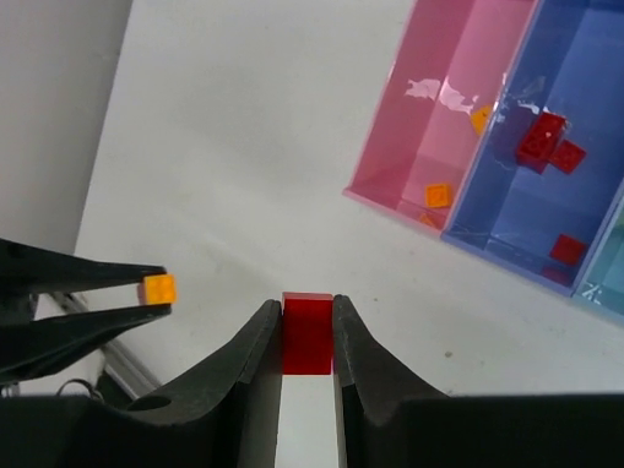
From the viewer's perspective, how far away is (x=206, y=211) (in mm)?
511

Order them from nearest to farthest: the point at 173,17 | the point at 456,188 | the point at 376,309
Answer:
1. the point at 456,188
2. the point at 376,309
3. the point at 173,17

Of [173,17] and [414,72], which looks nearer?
[414,72]

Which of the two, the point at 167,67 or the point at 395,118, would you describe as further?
the point at 167,67

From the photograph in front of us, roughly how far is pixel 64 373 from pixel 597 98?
27.64 inches

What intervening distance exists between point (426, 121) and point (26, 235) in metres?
0.619

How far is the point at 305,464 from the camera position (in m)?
0.420

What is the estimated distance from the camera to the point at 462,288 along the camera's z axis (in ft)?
1.114

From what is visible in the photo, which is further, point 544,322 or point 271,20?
point 271,20

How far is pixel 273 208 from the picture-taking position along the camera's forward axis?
453 millimetres

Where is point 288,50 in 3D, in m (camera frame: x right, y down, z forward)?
(-0.021, -0.168, 0.448)

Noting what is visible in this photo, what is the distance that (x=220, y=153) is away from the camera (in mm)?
501

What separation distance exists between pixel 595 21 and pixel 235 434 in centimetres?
33.0

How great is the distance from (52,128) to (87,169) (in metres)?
0.082

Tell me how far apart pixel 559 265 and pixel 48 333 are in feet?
0.947

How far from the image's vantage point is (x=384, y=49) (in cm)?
38.6

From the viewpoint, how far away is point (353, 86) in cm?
40.3

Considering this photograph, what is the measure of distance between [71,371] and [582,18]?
69.6 centimetres

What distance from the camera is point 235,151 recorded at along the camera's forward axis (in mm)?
487

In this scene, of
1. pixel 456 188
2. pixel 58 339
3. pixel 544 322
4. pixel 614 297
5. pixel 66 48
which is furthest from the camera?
pixel 66 48

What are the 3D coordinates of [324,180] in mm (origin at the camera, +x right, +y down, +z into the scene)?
(11, -46, 418)

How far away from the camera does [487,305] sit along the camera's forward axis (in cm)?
32.9

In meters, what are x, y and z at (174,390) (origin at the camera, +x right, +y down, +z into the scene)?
(-0.023, 0.026, 0.081)
